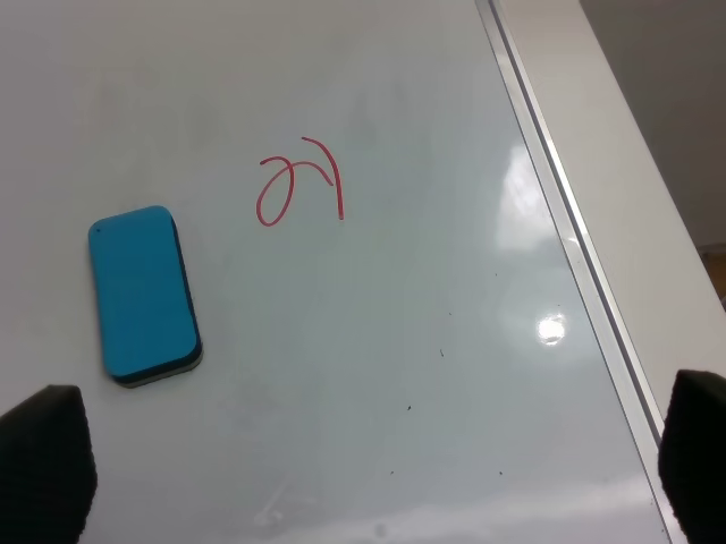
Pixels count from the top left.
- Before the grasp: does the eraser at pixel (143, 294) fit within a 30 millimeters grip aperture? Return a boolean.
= false
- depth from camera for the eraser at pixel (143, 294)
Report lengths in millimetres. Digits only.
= 398
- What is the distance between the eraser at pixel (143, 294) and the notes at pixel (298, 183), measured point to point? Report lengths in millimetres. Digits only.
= 127
